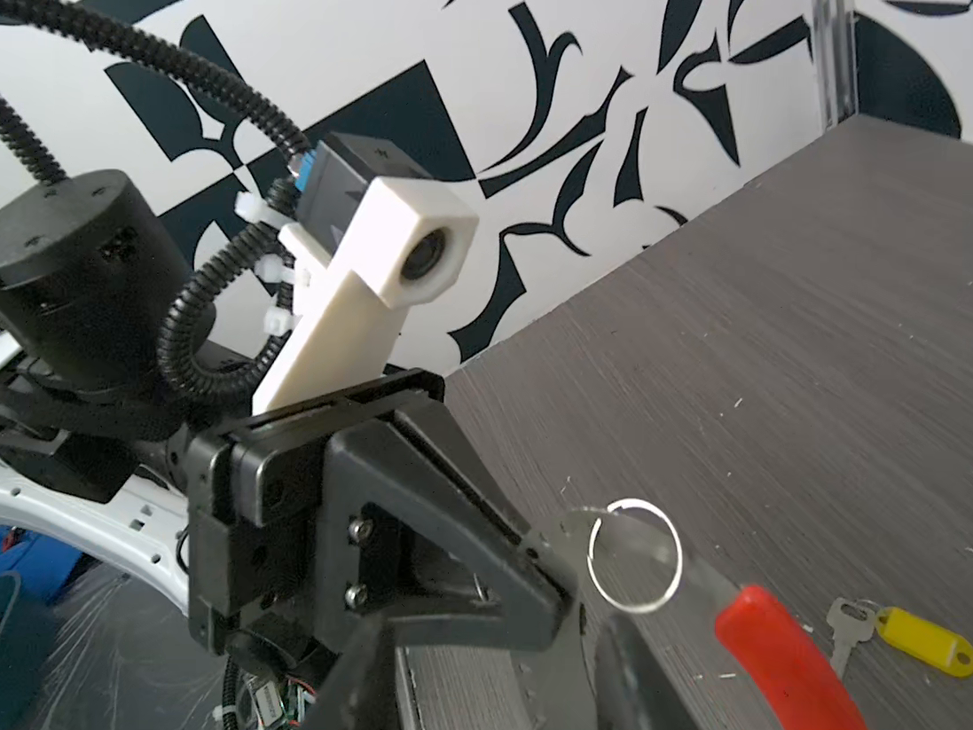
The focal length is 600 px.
If a marble started at the yellow key tag at (912, 634) and rolled straight toward the right edge of the photo, would it cross the photo's centre line?
Options: no | yes
no
If the silver key at (852, 616) had to be moved to sit on the centre marker, should it go right or left?
Options: right | left
left
